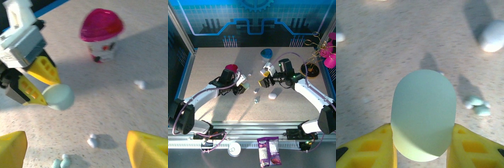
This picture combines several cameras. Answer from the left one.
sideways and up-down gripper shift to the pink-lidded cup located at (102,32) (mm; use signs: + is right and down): 58, -46
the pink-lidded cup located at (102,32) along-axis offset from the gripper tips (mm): 252
